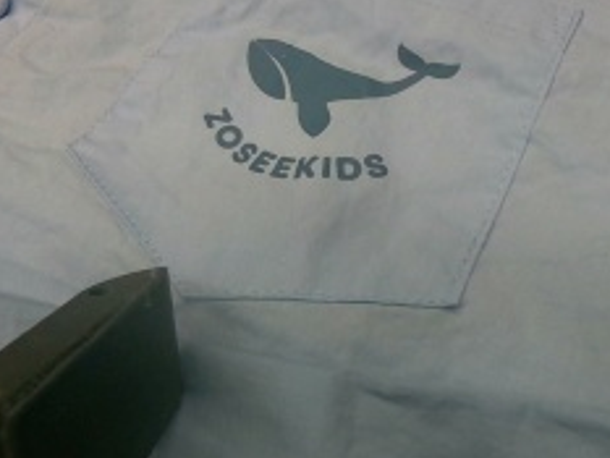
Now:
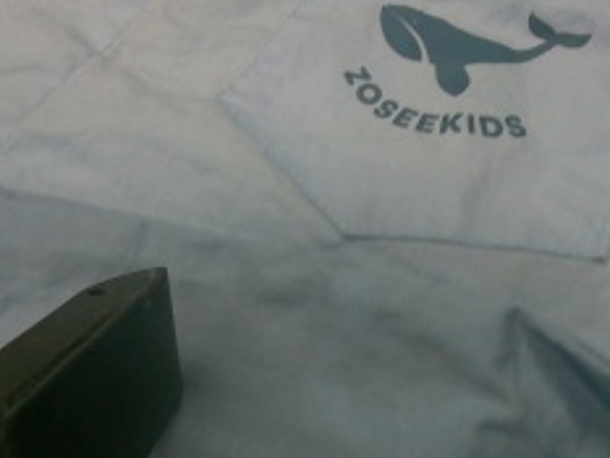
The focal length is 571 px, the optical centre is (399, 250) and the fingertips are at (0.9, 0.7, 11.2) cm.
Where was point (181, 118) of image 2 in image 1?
[28, 172]
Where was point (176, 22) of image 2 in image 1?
[33, 66]
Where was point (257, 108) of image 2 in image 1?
[111, 157]
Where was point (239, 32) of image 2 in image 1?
[98, 75]
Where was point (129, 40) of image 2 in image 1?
out of view
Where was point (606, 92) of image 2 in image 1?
[472, 125]
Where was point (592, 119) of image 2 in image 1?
[456, 154]
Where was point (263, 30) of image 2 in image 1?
[123, 71]
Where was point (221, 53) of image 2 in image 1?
[78, 98]
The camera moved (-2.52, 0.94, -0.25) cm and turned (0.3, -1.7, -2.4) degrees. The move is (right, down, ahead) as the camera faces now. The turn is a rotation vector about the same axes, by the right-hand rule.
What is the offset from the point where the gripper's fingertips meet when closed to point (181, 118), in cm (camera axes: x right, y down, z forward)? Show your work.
In image 1: (28, 172)
Lens distortion: small
With the camera's turn undone = (28, 172) rotated by (-0.3, 1.7, 2.4) degrees = (55, 162)
Disparity in x = 55 - 181 = -126 px
Pixels from centre = 55 - 399 = -344 px
Depth = (focal length * move right - pixels from centre * move ahead) / disparity = (571 * (-2.52) - (-344) * (-0.25)) / (-126) = (-1438.92 - 86) / (-126) = -1524.92 / (-126) = 12.1 cm
Right of the camera = (x - centre x) * depth / focal length = (181 - 399) * 12.1 / 571 = -4.6 cm
Down from the camera = (y - centre y) * depth / focal length = (118 - 250) * 12.1 / 571 = -2.8 cm
Offset = (right, down, depth) - fingertips = (-4.6, -2.8, 12.1) - (0.9, 0.7, 11.2) = (-5.5, -3.5, 0.9) cm
Between the fingers? no
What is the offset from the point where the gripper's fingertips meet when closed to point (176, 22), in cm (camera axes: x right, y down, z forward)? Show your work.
In image 1: (33, 66)
Lens distortion: small
With the camera's turn undone = (33, 66) rotated by (-0.3, 1.7, 2.4) degrees = (65, 58)
Disparity in x = 65 - 176 = -111 px
Pixels from centre = 65 - 399 = -334 px
Depth = (focal length * move right - pixels from centre * move ahead) / disparity = (571 * (-2.52) - (-334) * (-0.25)) / (-111) = (-1438.92 - 83.5) / (-111) = -1522.42 / (-111) = 13.7 cm
Right of the camera = (x - centre x) * depth / focal length = (176 - 399) * 13.7 / 571 = -5.4 cm
Down from the camera = (y - centre y) * depth / focal length = (22 - 250) * 13.7 / 571 = -5.5 cm
Offset = (right, down, depth) - fingertips = (-5.4, -5.5, 13.7) - (0.9, 0.7, 11.2) = (-6.3, -6.2, 2.5) cm
Between the fingers? no
